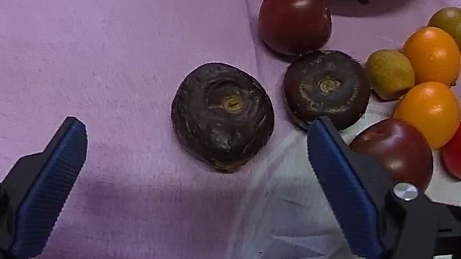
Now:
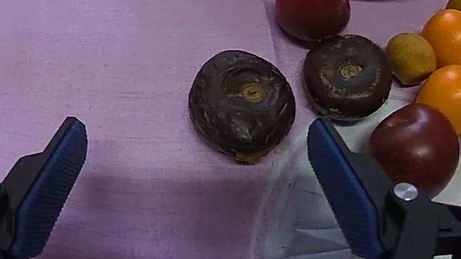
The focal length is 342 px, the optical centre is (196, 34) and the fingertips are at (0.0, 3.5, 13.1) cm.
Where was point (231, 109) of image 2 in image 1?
[212, 120]
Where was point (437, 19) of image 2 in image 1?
[418, 36]
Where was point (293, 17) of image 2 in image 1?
[275, 32]
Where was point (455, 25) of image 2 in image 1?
[436, 42]
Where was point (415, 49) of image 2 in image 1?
[394, 65]
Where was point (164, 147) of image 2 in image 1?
[148, 154]
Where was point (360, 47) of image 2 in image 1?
[339, 63]
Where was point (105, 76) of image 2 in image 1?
[95, 85]
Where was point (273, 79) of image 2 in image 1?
[253, 91]
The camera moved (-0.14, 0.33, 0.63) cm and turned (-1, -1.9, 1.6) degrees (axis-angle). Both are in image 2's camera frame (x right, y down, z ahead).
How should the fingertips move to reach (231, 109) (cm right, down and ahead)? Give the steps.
In image 1: (212, 120)
Lens distortion: small
With the camera's turn undone = (212, 120) rotated by (1, 1.9, -1.6) degrees = (226, 113)
Parallax in x = 226 − 231 = -5 px, too small to triangulate
Depth ≈ 12.4 cm
Right of the camera = (x − centre x) × depth / focal length = (231 − 196) × 12.4 / 342 = 1.3 cm
Down from the camera = (y − centre y) × depth / focal length = (109 − 34) × 12.4 / 342 = 2.7 cm
From the fingertips = (right, down, depth) − fingertips = (1.3, 2.7, 12.4) − (0.0, 3.5, 13.1) = (1.3, -0.8, -0.7) cm
If I closed now, would that point be between the fingertips? yes
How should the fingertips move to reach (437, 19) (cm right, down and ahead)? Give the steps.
In image 1: (418, 36)
Lens distortion: too large to triangulate
Depth ≈ 15.2 cm
Right of the camera ≈ 13.1 cm
Down from the camera ≈ -0.8 cm
From the fingertips = (right, down, depth) − fingertips = (13.1, -0.8, 15.2) − (0.0, 3.5, 13.1) = (13.1, -4.3, 2.1) cm
If I closed now, would that point be between the fingertips? no
